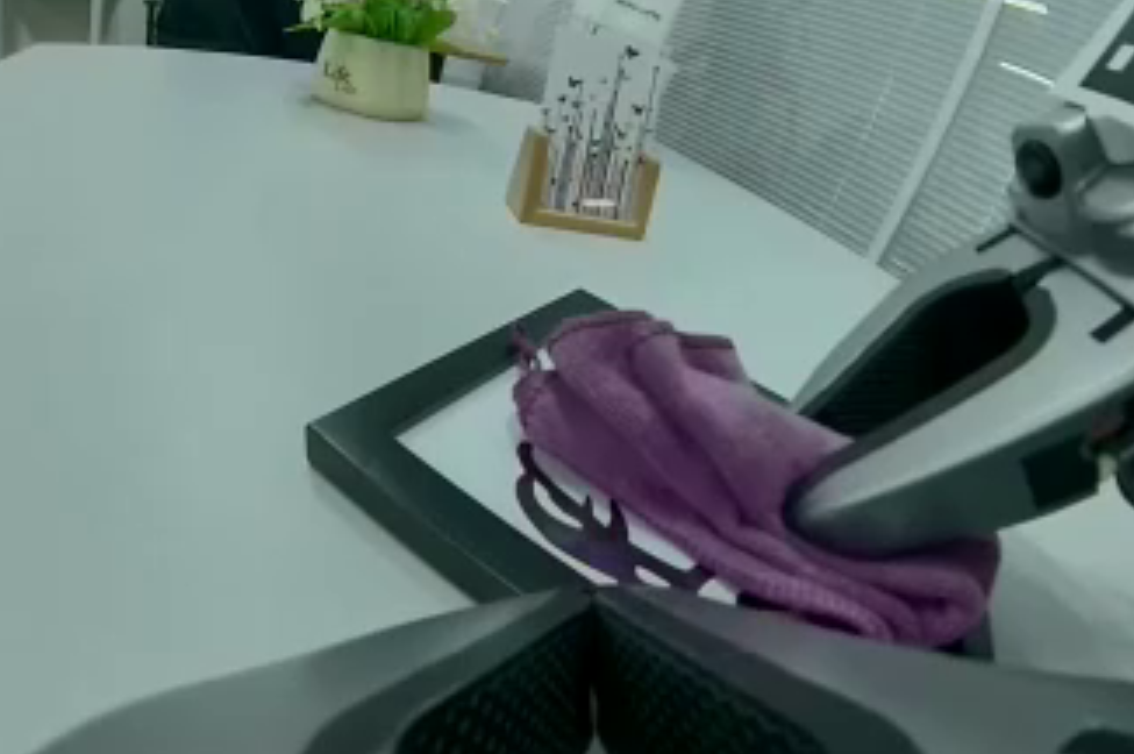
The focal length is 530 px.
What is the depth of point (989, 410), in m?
0.11
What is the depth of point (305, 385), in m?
0.16
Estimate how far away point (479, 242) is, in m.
0.31
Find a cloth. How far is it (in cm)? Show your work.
Location: (696, 452)
Opposite edges: (699, 565), (798, 413)
Size in pixels = sqrt((798 - 699)^2 + (565 - 413)^2) = 181 px
Physical size: about 5.1 cm
Depth = focal length * physical size / size in pixels = 530 * 5.1 / 181 = 14.9 cm
